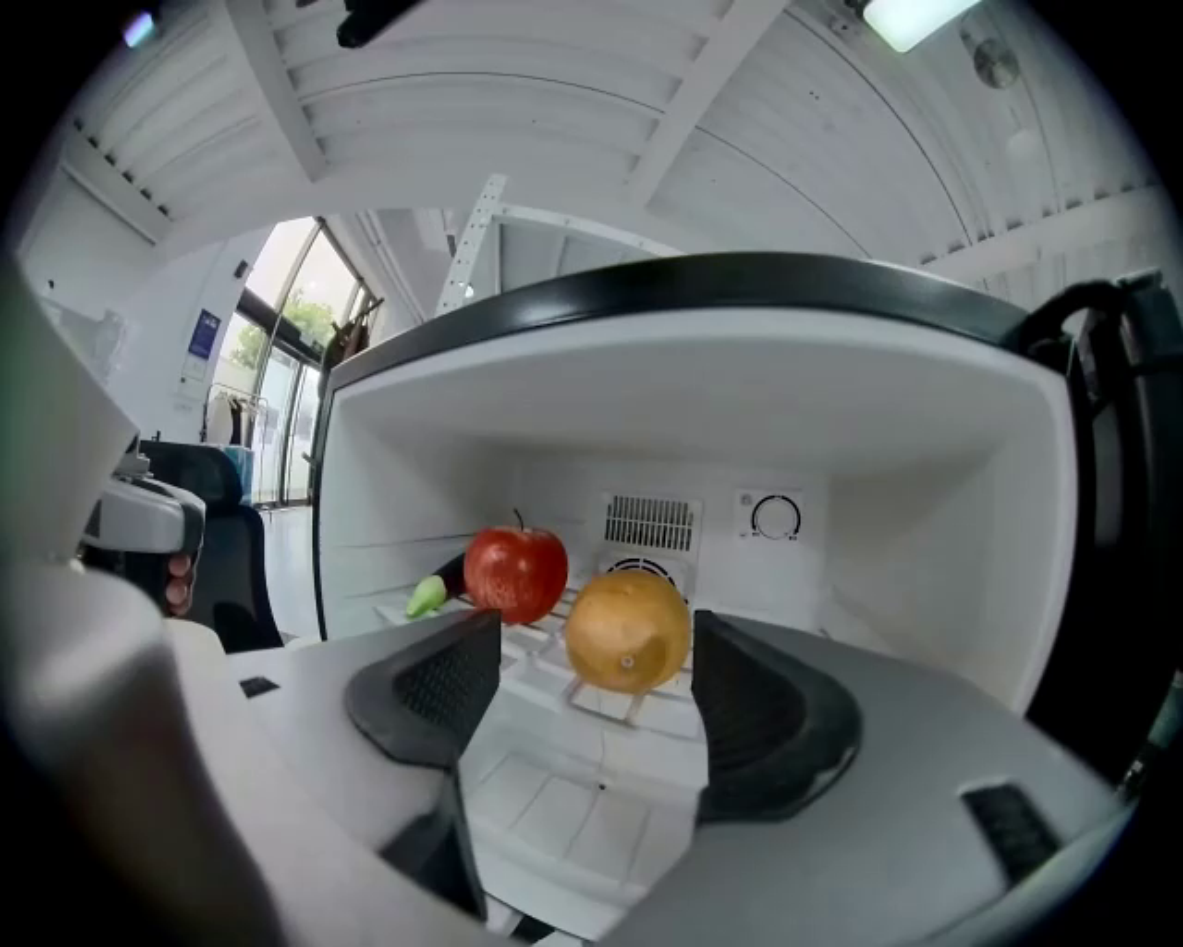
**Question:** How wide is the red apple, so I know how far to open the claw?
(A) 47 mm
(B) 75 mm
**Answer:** B

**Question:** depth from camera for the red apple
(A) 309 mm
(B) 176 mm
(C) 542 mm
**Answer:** B

